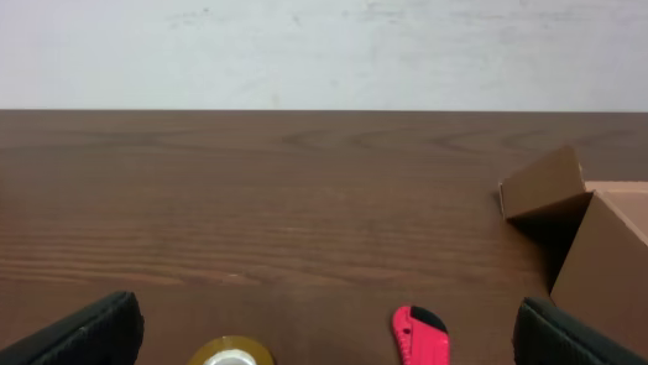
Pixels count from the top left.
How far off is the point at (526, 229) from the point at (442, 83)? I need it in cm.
26.9 cm.
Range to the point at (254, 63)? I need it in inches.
21.9 in.
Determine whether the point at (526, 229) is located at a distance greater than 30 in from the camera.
Nope.
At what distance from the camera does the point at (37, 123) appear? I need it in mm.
568 mm.
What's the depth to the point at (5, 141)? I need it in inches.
20.5 in.
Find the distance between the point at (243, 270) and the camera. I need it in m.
0.334 m.
